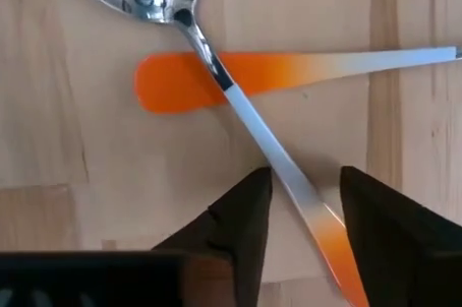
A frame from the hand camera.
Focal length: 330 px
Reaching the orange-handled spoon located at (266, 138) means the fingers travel 1.3cm to the left, 1.6cm up and 0.3cm back.
